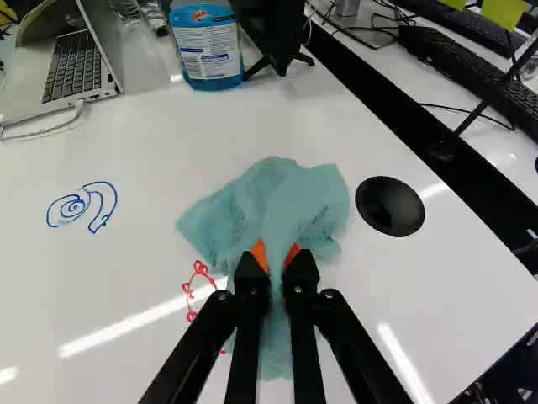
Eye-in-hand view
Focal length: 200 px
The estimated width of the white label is 0.092m.
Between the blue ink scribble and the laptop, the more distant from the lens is the laptop.
